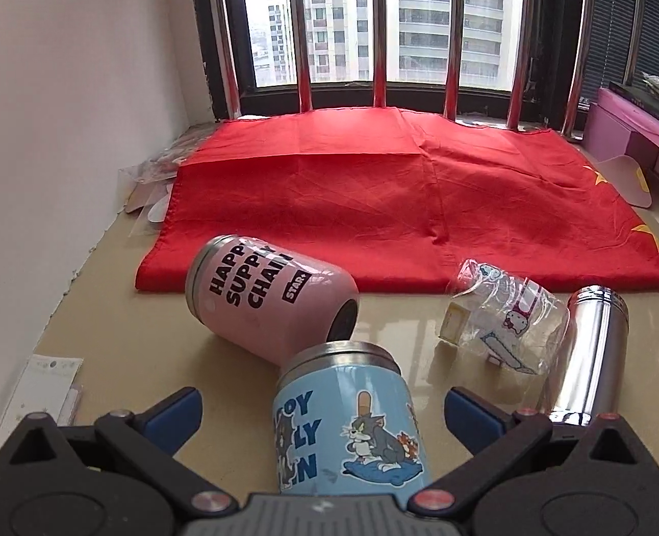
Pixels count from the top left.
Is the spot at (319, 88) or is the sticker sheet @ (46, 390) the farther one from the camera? The spot at (319, 88).
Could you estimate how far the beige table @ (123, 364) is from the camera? 28.7 cm.
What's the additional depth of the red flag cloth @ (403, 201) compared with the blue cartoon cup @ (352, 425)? 24.6 cm.
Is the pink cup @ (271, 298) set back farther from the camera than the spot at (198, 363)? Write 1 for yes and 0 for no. 0
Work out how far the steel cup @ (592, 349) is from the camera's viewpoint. 21.0 cm.
